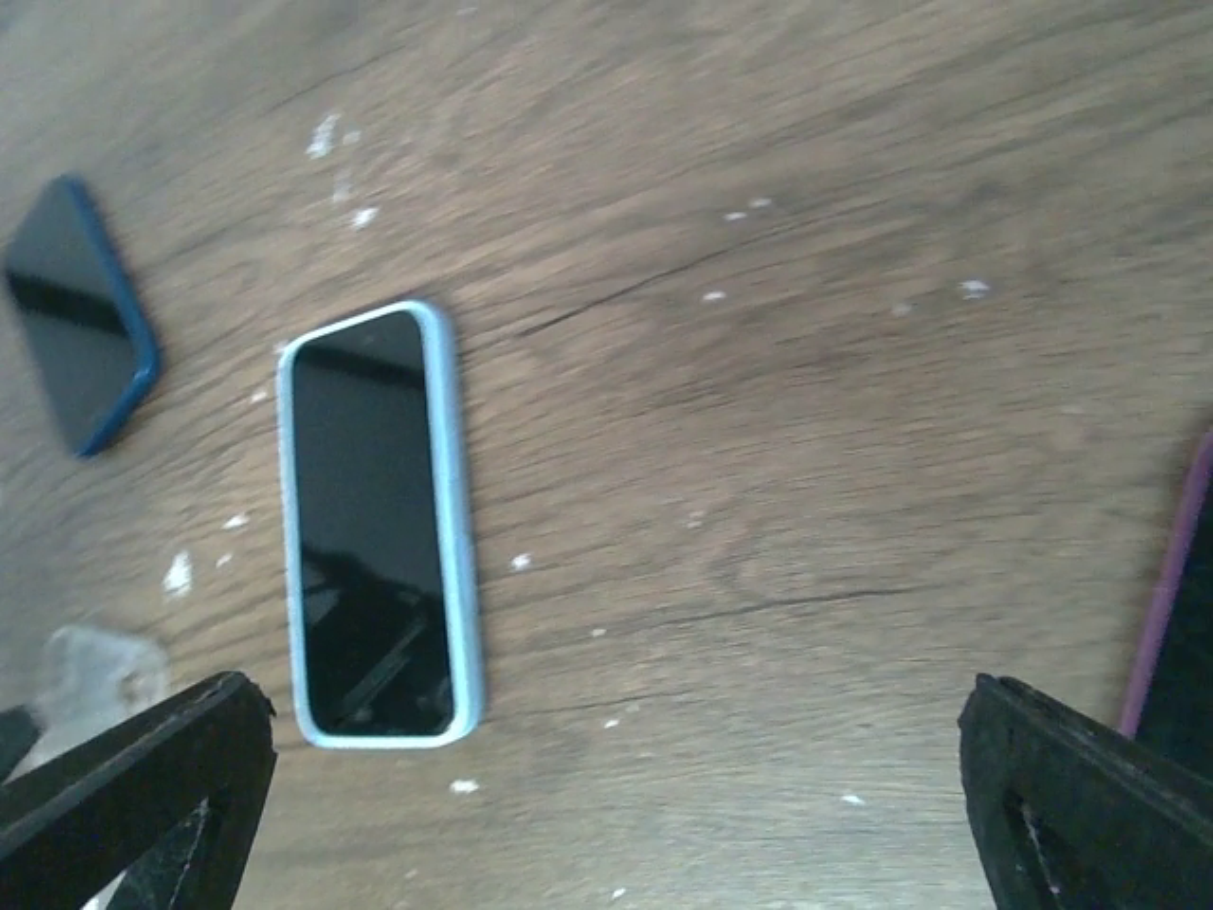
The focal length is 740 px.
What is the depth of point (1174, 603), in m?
0.16
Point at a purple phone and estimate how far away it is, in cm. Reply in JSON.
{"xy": [1168, 700], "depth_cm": 15.7}
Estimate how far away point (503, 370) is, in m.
0.25
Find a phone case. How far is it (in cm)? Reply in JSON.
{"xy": [457, 554], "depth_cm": 24.3}
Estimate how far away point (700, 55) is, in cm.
23.0
